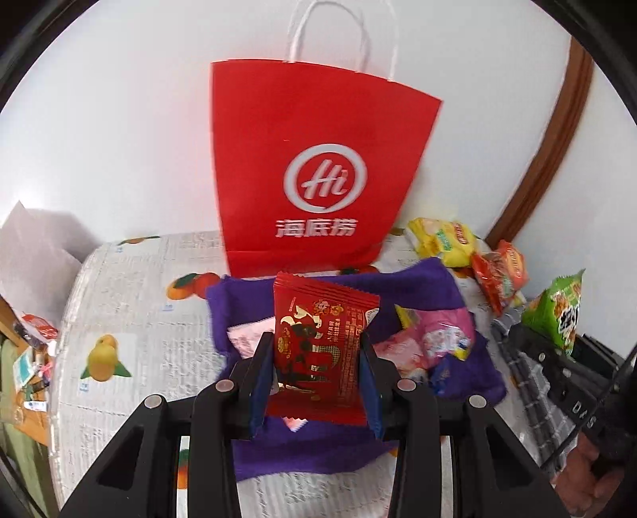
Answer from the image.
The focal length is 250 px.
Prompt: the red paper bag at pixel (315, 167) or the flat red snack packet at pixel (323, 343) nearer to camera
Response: The flat red snack packet.

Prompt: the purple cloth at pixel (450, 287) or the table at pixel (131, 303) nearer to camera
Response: The table.

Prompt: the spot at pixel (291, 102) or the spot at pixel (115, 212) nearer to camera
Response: The spot at pixel (291, 102).

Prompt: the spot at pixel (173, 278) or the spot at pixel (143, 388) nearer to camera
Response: The spot at pixel (143, 388).

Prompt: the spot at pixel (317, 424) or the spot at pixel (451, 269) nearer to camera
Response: The spot at pixel (317, 424).

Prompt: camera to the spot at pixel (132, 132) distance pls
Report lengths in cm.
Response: 22 cm.

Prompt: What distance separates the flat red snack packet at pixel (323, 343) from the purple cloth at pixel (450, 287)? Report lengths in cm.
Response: 31 cm.

